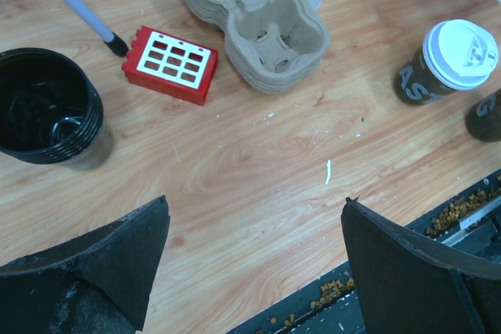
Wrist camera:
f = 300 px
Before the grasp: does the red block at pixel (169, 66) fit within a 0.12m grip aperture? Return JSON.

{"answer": true}

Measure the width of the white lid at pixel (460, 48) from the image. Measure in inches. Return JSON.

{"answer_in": 3.4}

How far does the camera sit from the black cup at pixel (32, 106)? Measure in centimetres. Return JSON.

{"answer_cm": 28.2}

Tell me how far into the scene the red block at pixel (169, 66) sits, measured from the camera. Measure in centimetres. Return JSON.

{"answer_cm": 35.2}

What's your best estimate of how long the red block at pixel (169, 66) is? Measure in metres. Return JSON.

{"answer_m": 0.100}

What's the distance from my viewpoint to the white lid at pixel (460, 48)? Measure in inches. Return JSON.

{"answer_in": 13.9}

